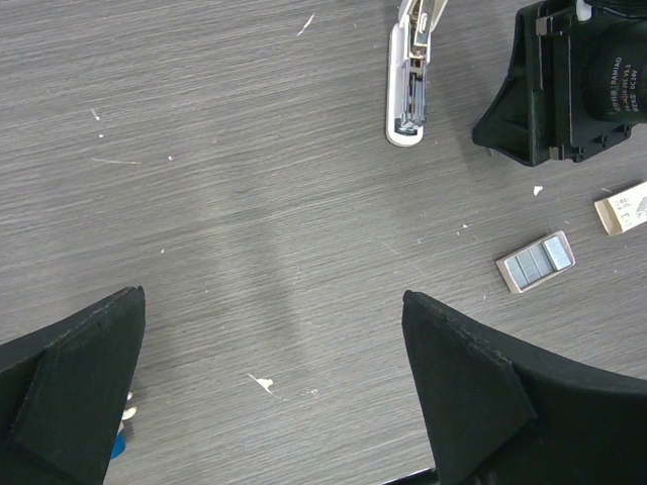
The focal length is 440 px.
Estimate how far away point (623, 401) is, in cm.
5.5
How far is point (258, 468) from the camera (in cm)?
32.6
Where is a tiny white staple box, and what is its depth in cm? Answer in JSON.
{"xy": [638, 204], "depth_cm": 36.1}
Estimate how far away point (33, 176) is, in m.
0.329
